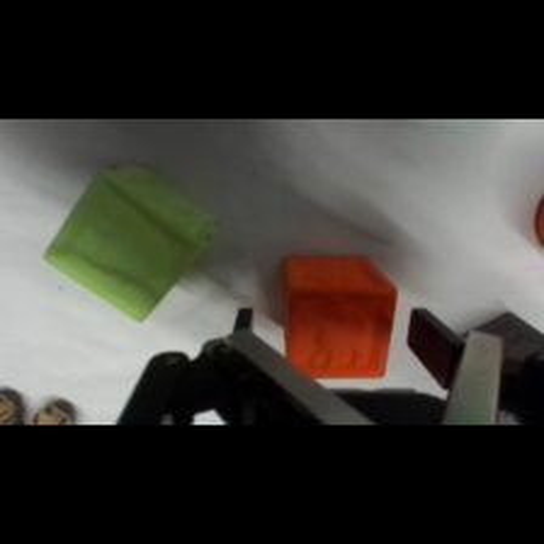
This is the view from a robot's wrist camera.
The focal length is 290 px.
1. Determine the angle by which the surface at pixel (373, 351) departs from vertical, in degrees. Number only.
89
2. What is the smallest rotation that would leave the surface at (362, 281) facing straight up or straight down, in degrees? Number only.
87
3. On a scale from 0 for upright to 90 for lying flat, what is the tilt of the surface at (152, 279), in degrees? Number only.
86
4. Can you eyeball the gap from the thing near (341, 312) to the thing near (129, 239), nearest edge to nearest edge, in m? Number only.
0.043
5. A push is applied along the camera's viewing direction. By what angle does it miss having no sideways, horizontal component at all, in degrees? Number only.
20
